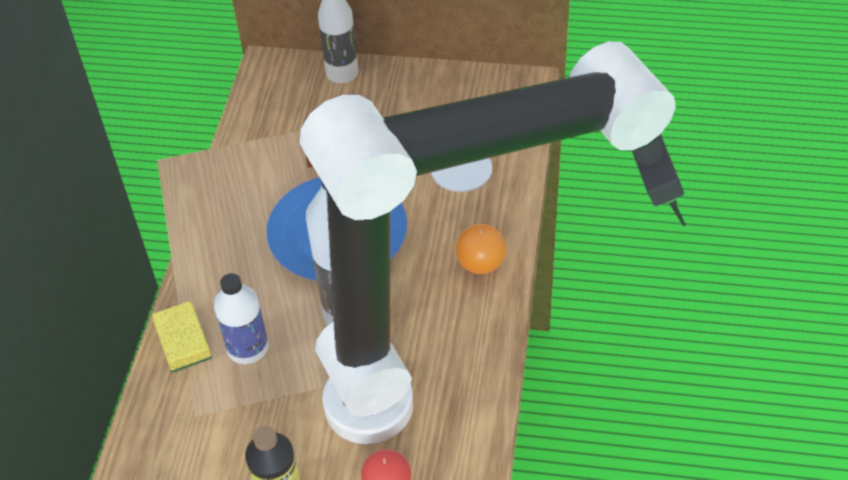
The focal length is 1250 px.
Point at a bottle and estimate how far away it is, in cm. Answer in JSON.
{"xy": [240, 320], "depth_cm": 180.2}
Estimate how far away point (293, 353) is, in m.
1.894
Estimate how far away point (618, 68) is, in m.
1.614
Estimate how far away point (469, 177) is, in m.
2.105
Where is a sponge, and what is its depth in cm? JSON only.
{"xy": [181, 336], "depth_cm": 188.6}
